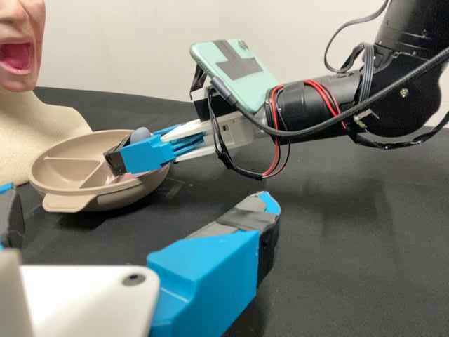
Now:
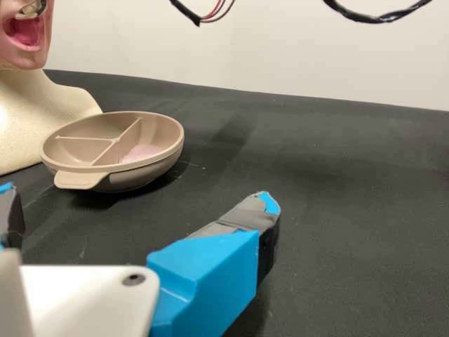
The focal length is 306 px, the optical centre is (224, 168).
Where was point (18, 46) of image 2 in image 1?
[9, 70]
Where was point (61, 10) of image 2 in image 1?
[51, 30]
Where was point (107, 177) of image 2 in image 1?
[95, 199]
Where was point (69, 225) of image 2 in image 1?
[58, 245]
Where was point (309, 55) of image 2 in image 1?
[293, 74]
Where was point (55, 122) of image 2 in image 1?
[44, 142]
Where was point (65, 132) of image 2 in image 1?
[54, 152]
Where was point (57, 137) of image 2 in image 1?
[45, 158]
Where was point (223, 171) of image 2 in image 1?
[210, 188]
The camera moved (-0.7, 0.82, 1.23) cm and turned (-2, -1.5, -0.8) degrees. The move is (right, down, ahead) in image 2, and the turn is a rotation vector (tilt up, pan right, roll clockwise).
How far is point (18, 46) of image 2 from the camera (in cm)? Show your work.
In image 1: (9, 70)
Lens distortion: small
With the camera's turn undone = (9, 70) rotated by (2, 1.5, 0.8) degrees = (20, 57)
Parallax in y = 57 - 46 = 11 px
Pixels from centre = 57 - 168 = -111 px
Depth = (focal length * move down - pixels from centre * move ahead) / parallax = (306 * 0.82 - (-111) * 1.23) / 11 = (250.92 - (-136.53)) / 11 = 387.45 / 11 = 35.2 cm
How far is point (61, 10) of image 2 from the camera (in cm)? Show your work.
In image 1: (51, 30)
Lens distortion: small
With the camera's turn undone = (51, 30) rotated by (2, 1.5, 0.8) degrees = (61, 17)
Parallax in y = 17 - 10 = 7 px, too small to triangulate
Depth by eye ≈ 76.2 cm
